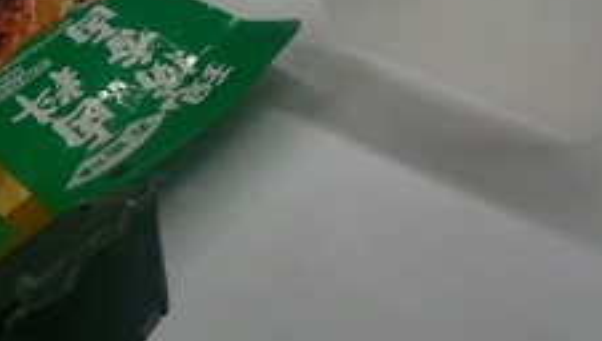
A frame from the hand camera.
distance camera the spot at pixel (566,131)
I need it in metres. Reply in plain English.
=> The camera is separated from the spot at pixel (566,131) by 0.186 m.
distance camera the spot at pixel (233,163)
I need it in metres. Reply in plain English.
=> The camera is separated from the spot at pixel (233,163) by 0.216 m.
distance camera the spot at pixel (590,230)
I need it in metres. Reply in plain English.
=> The camera is separated from the spot at pixel (590,230) by 0.163 m.
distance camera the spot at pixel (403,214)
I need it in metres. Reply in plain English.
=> The camera is separated from the spot at pixel (403,214) by 0.184 m.
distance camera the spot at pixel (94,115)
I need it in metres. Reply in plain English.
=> The camera is separated from the spot at pixel (94,115) by 0.232 m.
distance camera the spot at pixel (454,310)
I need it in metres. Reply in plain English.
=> The camera is separated from the spot at pixel (454,310) by 0.160 m.
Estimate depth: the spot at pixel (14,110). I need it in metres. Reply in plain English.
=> The camera is separated from the spot at pixel (14,110) by 0.244 m.
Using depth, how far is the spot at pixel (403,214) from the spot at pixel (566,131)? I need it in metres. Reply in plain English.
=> The direct distance between the spot at pixel (403,214) and the spot at pixel (566,131) works out to 0.063 m.
